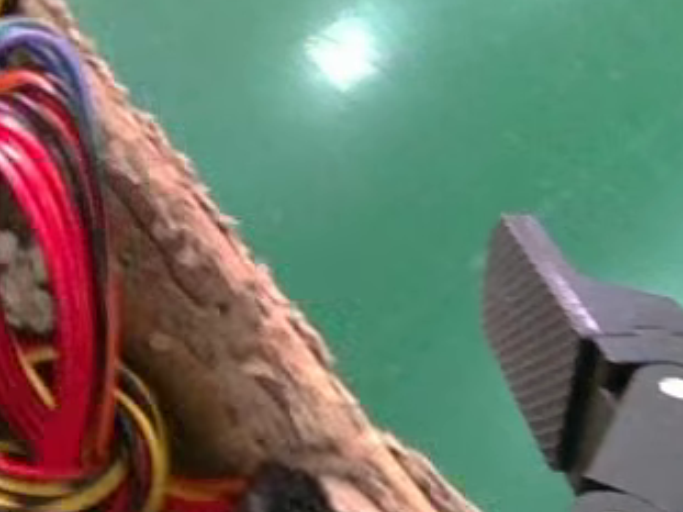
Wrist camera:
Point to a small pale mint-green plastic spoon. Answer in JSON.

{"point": null}

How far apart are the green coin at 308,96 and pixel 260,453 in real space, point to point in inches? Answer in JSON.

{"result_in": null}

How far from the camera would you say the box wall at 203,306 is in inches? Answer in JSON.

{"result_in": 6.9}

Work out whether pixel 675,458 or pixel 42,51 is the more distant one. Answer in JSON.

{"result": "pixel 42,51"}

